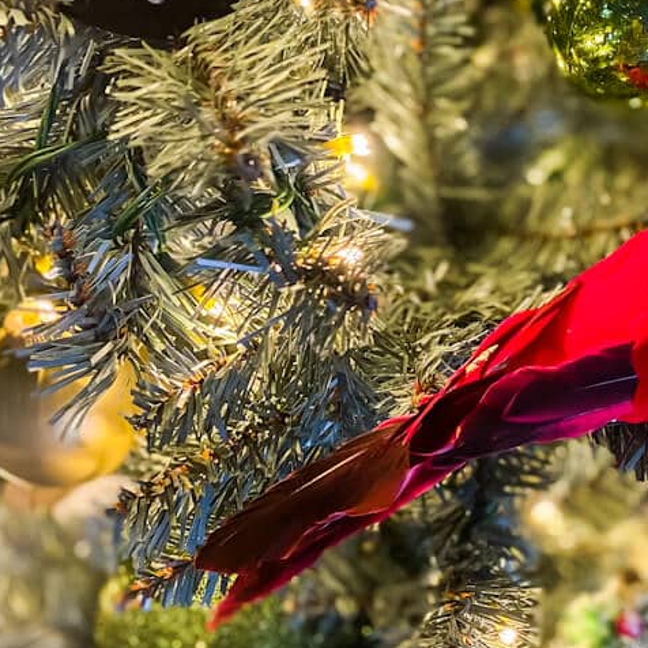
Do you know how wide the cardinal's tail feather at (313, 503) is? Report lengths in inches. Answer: I'd put it at 0.8 inches.
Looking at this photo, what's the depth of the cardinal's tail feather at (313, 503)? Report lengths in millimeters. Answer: About 331 millimeters.
